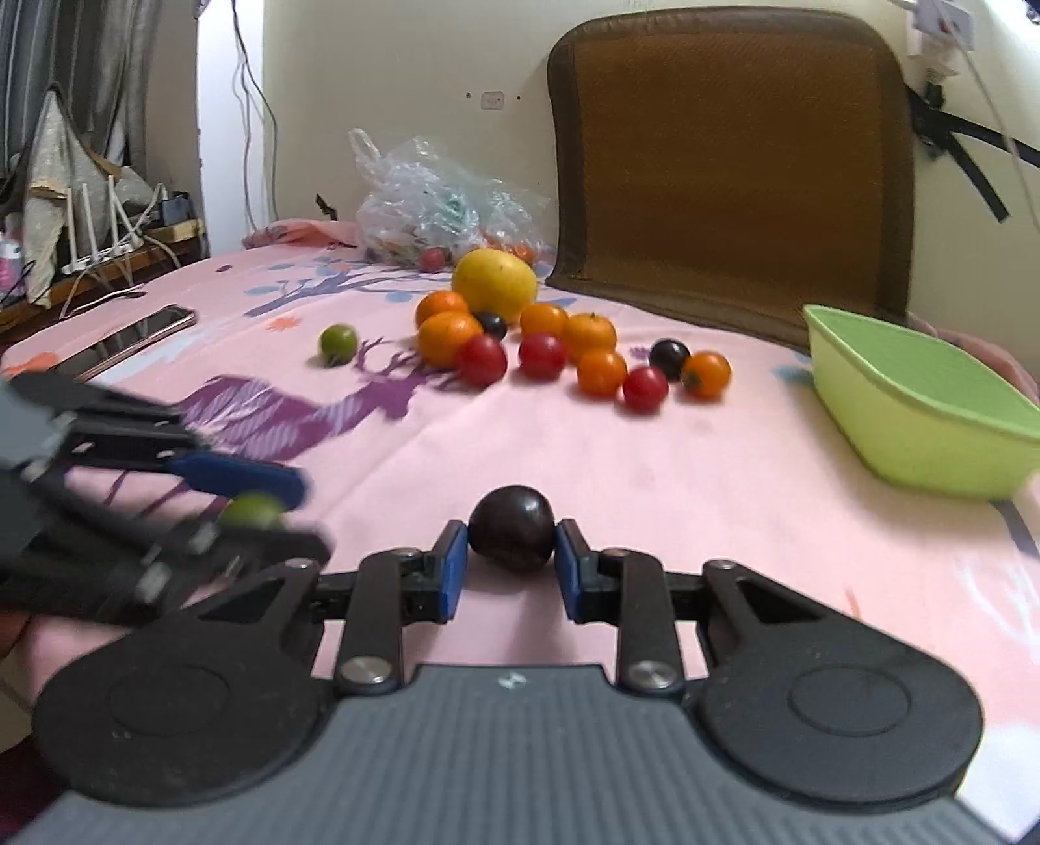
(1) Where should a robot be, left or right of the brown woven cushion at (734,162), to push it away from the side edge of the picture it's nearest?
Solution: right
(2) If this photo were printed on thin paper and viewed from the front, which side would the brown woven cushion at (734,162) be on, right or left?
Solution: right
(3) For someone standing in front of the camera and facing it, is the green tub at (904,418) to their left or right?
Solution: left
